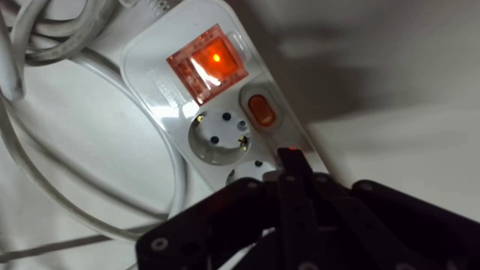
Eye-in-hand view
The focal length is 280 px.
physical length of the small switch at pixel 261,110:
0.022 m
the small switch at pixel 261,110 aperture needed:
0.012 m
